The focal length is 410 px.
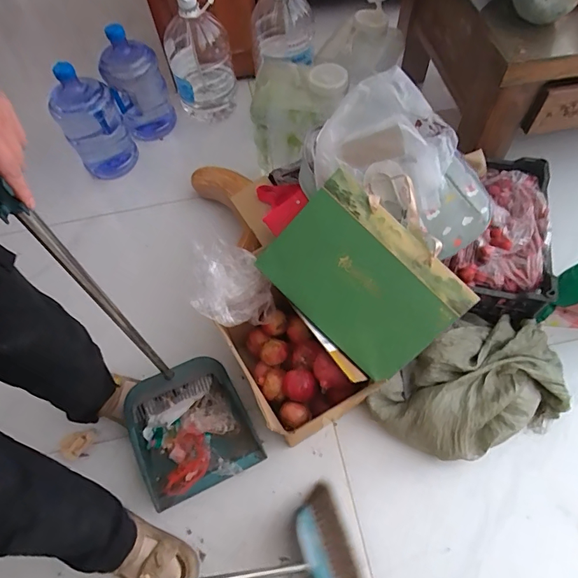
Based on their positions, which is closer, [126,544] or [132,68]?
[126,544]

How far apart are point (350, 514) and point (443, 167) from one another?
31.37 inches

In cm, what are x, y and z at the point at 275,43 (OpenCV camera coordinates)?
(-4.7, -87.8, 147.1)

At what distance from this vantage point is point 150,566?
2.777 ft

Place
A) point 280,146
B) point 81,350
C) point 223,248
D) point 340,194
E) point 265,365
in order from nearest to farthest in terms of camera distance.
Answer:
point 81,350 → point 340,194 → point 223,248 → point 265,365 → point 280,146

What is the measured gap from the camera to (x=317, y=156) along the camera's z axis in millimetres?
911

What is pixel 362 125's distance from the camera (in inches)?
34.95

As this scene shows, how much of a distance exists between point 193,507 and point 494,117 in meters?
1.222

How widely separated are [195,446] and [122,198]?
973 mm

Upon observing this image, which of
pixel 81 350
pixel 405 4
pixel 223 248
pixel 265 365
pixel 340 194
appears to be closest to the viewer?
pixel 81 350

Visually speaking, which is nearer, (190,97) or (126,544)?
(126,544)

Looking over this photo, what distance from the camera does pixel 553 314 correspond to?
112.5 centimetres

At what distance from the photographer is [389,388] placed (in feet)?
3.215

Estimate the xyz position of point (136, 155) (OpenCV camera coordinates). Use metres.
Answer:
(-0.558, -0.488, 1.506)

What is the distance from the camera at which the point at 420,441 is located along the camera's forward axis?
96.1 centimetres

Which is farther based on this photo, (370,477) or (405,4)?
(405,4)

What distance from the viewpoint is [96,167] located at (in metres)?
1.418

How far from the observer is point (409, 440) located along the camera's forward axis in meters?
0.978

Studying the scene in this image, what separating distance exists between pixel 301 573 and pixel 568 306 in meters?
0.931

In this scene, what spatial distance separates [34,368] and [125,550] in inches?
18.60

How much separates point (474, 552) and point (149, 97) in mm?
1629

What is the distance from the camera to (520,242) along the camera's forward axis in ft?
3.180

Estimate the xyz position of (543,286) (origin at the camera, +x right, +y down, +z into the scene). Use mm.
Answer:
(590, -7, 951)
